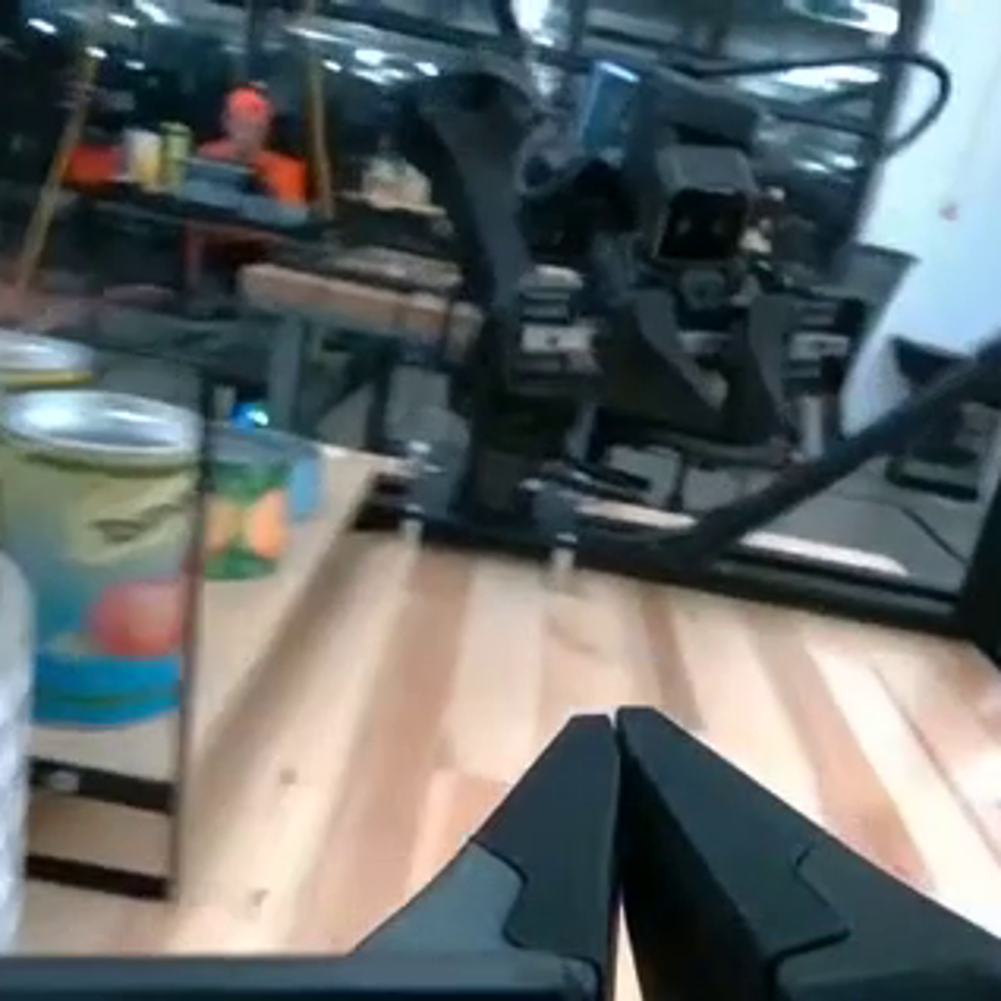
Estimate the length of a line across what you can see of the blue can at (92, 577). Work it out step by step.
Actual size ≈ 11.4 cm
Edge pixels: (87, 726), (100, 390)
Apparent size = √((100 - 87)² + (726 - 390)²) = 336 px
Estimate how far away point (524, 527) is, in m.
0.720
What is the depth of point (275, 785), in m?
0.413
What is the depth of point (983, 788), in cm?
53.1
